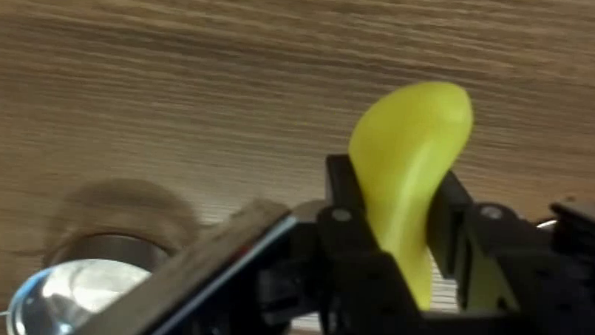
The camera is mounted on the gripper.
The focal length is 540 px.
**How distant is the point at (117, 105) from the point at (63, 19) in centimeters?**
4.7 cm

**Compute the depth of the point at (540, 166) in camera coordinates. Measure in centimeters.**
28.6 cm

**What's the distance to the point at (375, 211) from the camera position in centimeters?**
15.0 cm

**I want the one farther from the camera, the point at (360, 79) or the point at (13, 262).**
the point at (13, 262)

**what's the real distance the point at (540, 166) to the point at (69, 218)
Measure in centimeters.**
25.5 cm

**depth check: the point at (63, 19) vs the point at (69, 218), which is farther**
the point at (69, 218)

